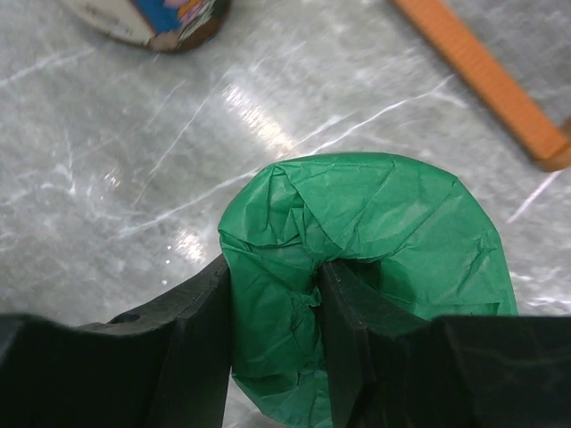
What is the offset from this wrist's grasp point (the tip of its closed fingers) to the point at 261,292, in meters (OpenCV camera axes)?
(-0.005, 0.009, -0.028)

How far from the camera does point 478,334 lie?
0.032 meters

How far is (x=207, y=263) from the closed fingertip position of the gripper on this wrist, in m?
0.124

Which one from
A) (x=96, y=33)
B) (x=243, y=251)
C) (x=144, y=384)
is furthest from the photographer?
(x=96, y=33)

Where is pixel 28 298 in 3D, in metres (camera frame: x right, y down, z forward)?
(-0.194, 0.064, 0.255)

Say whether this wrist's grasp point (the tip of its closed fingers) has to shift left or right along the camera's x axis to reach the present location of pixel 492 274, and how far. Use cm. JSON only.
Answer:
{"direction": "right", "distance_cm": 8.0}

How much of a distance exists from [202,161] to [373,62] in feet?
0.473

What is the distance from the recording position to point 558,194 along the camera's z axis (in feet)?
0.864

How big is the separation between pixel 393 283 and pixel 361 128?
156mm

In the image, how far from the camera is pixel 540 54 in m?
0.257

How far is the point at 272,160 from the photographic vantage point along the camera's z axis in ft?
0.838

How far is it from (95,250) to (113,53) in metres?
0.143

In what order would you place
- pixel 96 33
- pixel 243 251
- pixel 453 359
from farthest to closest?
1. pixel 96 33
2. pixel 243 251
3. pixel 453 359

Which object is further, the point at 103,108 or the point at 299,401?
the point at 103,108

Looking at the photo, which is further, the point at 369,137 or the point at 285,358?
the point at 369,137

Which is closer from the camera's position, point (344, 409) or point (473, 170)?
point (344, 409)

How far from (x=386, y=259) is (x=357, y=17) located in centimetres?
20.3

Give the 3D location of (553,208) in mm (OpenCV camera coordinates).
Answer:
(199, -3, 264)

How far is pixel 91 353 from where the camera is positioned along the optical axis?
0.044 metres

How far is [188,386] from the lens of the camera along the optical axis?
0.242 feet

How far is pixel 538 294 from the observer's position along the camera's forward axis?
266mm

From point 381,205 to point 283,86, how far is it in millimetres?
159

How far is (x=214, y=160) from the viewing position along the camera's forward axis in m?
0.254

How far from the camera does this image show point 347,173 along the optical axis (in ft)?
0.415

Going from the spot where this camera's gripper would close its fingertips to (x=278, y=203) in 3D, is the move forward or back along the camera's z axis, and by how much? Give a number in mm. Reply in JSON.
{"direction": "back", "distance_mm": 26}

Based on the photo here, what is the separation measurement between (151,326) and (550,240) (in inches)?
11.79

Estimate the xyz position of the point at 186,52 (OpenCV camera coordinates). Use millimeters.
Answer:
(-76, -115, 251)
